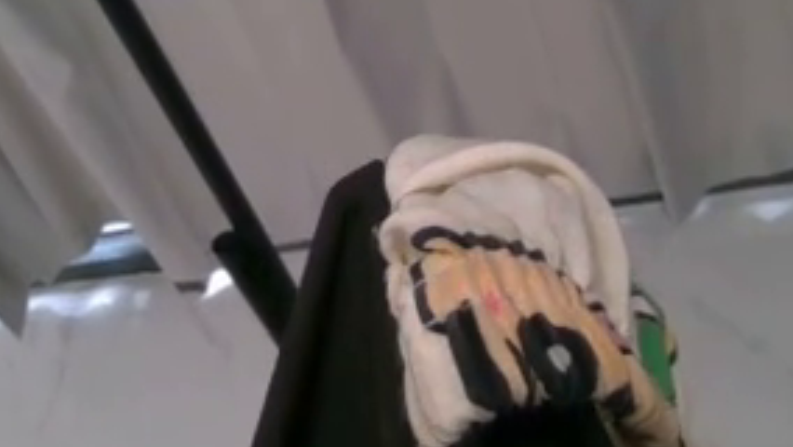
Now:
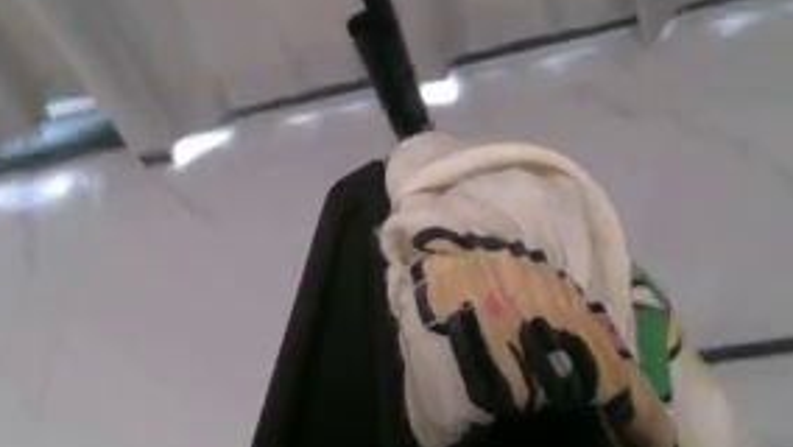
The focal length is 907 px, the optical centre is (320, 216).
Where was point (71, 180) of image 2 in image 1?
[113, 295]
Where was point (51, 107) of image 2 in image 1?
[103, 225]
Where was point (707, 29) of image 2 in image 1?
[742, 212]
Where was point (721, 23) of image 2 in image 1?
[758, 208]
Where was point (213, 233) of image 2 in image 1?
[225, 368]
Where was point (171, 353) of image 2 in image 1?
out of view
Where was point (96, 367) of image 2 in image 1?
out of view
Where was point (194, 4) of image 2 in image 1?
[228, 147]
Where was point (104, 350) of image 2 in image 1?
out of view
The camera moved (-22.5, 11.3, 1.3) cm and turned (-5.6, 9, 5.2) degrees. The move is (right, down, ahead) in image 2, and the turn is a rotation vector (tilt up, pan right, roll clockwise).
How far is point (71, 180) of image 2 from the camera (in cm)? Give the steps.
Same point in image 1: (113, 295)
Lens distortion: small
Without the rotation = (113, 295) rotated by (5.6, -9, -5.2) degrees = (-38, 234)
Shift in x = -38 − 71 = -109 px
Pixels from centre = -38 − 320 = -358 px
Depth = (focal length × move right − pixels from centre × move ahead) ÷ shift = (907 × (-22.5) − (-358) × 1.3) ÷ (-109) = (-20407.5 − (-465.4)) ÷ (-109) = -19942.1 ÷ (-109) = 183.0 cm
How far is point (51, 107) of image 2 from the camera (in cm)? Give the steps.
Same point in image 1: (103, 225)
Lens distortion: small
Without the rotation = (103, 225) rotated by (5.6, -9, -5.2) degrees = (-58, 162)
Shift in x = -58 − 51 = -109 px
Pixels from centre = -58 − 320 = -378 px
Depth = (focal length × move right − pixels from centre × move ahead) ÷ shift = (907 × (-22.5) − (-378) × 1.3) ÷ (-109) = (-20407.5 − (-491.4)) ÷ (-109) = -19916.1 ÷ (-109) = 182.7 cm
